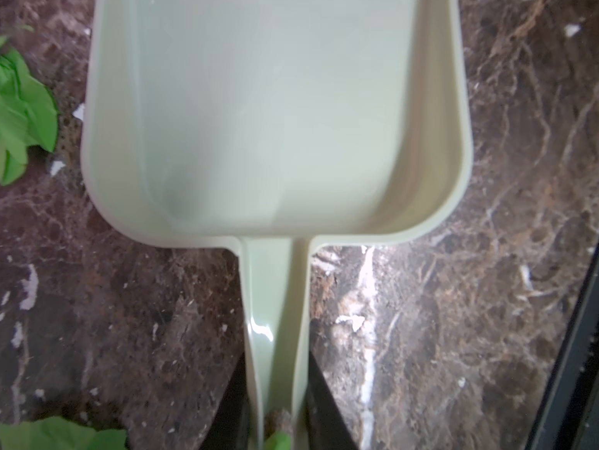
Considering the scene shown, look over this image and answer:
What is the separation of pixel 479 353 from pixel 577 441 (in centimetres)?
5.8

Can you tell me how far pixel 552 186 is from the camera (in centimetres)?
13.5

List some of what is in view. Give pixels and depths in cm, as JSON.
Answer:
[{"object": "green scrap", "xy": [5, 100], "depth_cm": 10.3}]

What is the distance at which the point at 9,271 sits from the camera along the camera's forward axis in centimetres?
11.8

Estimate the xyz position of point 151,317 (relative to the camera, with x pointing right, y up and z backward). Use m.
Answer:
(-0.073, -0.042, -0.123)

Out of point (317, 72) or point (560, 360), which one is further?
point (560, 360)

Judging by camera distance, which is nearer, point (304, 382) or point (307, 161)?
point (304, 382)

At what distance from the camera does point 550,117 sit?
13.5 cm

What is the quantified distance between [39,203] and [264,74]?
0.126 metres

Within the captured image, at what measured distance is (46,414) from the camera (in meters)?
0.120

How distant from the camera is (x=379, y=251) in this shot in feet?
0.426

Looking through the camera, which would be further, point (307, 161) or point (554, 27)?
point (554, 27)

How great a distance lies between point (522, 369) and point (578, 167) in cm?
9.4

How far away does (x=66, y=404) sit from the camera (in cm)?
12.1

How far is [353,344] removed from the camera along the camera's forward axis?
5.10 inches

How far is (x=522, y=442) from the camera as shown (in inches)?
5.33

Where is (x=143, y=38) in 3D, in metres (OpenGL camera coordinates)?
(-0.067, 0.075, -0.103)

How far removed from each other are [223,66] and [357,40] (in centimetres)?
6.0
